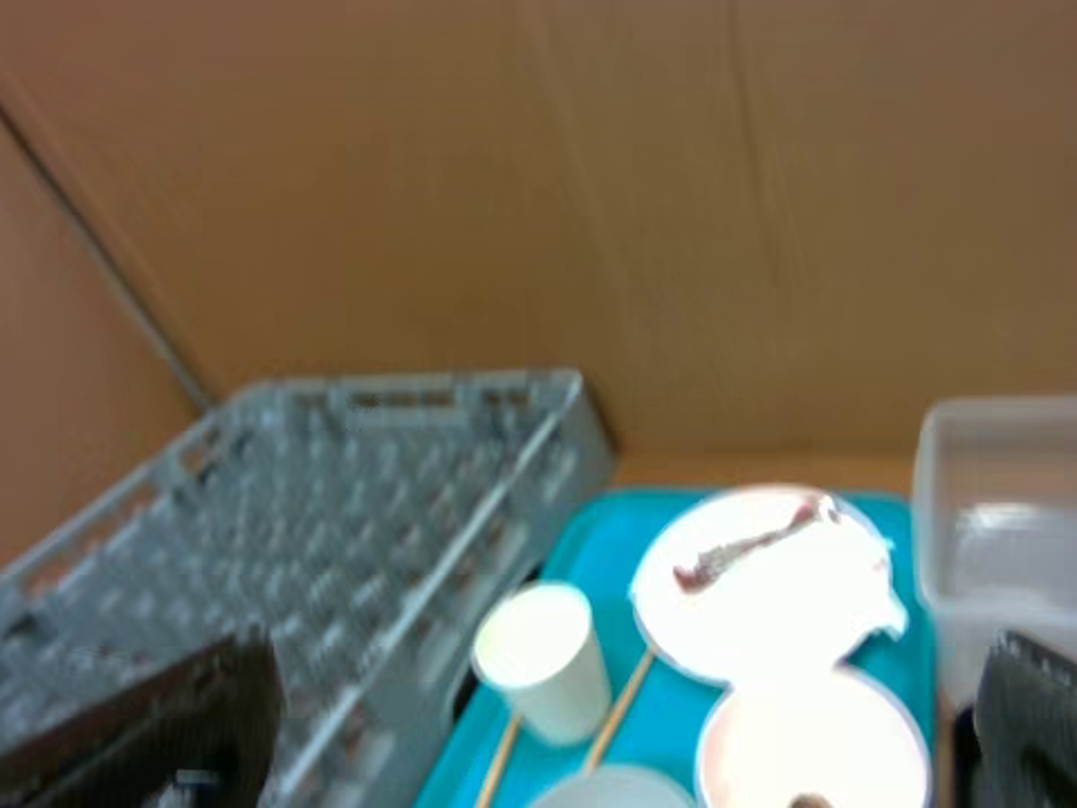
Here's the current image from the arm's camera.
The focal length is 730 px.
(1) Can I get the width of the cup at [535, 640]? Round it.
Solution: Best guess: 7 centimetres.
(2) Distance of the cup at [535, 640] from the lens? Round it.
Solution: About 47 centimetres.
